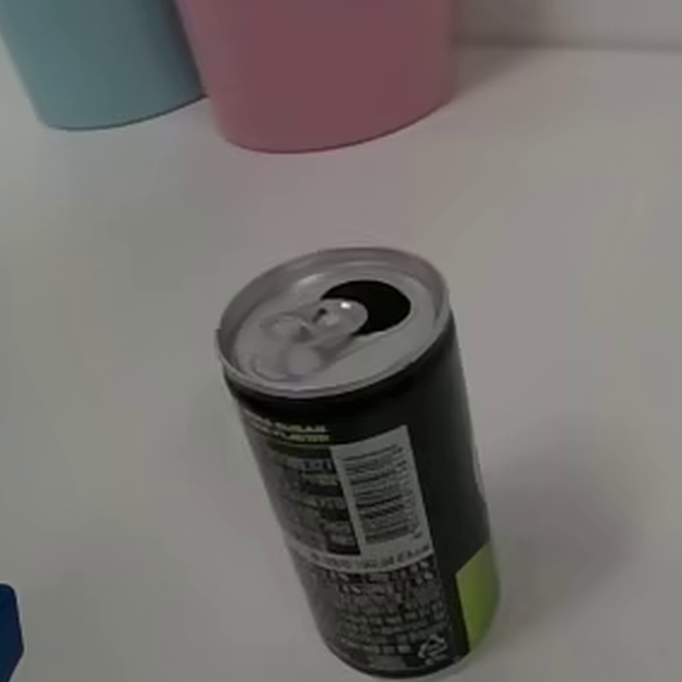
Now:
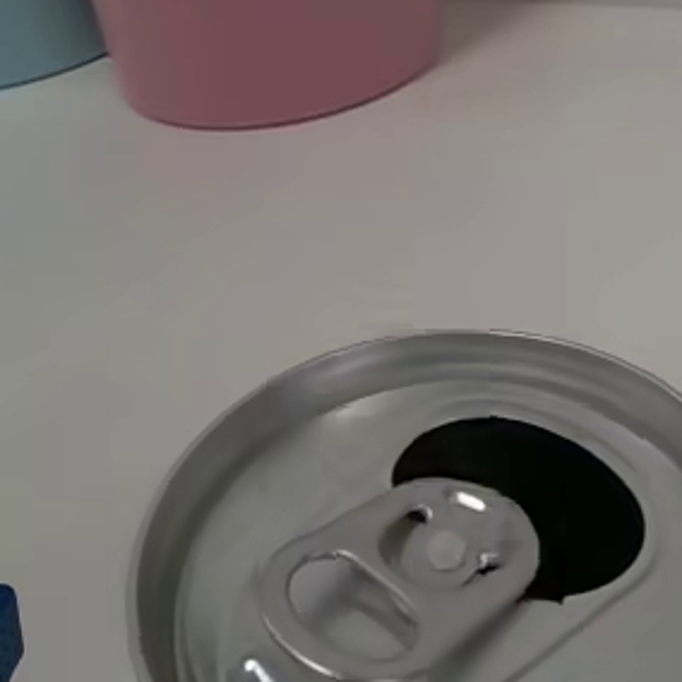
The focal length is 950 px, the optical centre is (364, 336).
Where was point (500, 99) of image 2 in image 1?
[495, 125]
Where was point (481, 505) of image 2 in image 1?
[348, 306]
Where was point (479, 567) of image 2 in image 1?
[344, 324]
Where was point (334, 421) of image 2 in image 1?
[301, 281]
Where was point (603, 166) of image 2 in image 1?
[559, 174]
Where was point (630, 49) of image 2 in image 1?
[600, 83]
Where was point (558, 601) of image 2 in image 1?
[372, 335]
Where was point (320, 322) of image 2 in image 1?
hidden
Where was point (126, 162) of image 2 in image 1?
[218, 177]
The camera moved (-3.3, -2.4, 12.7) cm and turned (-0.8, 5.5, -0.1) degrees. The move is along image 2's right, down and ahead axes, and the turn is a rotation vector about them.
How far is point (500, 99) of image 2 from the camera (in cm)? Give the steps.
Same point in image 1: (495, 125)
Lens distortion: small
Corrected for the turn = (495, 125) rotated by (0.8, -5.5, 0.1) degrees = (404, 113)
Shift in x = 404 - 500 = -96 px
Pixels from centre = 404 - 364 = 40 px
Depth = (focal length * move right - pixels from centre * move ahead) / shift = (950 * (-3.3) - 40 * 12.7) / (-96) = (-3135 - 508) / (-96) = -3643 / (-96) = 37.9 cm
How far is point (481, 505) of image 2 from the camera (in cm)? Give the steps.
Same point in image 1: (348, 306)
Lens distortion: small
Corrected for the turn = (348, 306) rotated by (0.8, -5.5, 0.1) degrees = (256, 292)
Shift in x = 256 - 481 = -225 px
Pixels from centre = 256 - 364 = -108 px
Depth = (focal length * move right - pixels from centre * move ahead) / shift = (950 * (-3.3) - (-108) * 12.7) / (-225) = (-3135 - (-1371.6)) / (-225) = -1763.4 / (-225) = 7.8 cm
